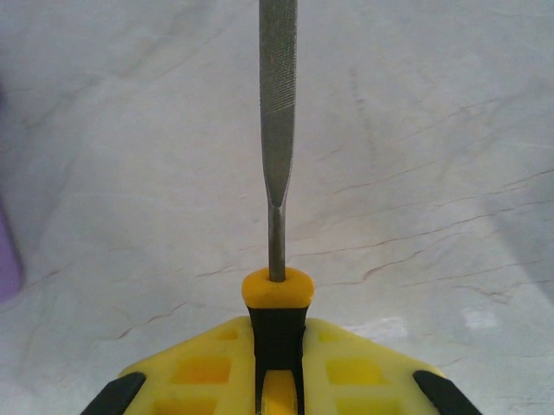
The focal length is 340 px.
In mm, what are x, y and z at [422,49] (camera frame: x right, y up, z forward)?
(58, 61, 130)

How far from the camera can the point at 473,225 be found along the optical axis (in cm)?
13.6

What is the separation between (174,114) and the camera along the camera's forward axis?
159mm

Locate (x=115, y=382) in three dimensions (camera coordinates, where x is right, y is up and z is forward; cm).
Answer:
(-2.8, -3.1, 6.1)

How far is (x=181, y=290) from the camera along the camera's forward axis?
17.5cm

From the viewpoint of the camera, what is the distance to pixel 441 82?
13.0 cm

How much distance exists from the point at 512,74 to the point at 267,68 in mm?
109

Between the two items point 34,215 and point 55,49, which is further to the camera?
point 34,215

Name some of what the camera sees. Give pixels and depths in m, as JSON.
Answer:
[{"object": "file", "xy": [278, 104], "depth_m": 0.068}]

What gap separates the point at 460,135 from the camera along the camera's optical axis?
5.18 inches

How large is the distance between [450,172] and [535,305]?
2.52 inches

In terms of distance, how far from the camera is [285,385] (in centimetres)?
7.4

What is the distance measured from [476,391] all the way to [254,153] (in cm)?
14.3

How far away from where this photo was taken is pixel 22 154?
184 mm

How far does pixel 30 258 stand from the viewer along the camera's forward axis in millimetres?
196

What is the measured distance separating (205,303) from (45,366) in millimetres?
123

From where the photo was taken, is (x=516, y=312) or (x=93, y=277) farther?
(x=93, y=277)

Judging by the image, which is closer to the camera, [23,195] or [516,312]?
[516,312]
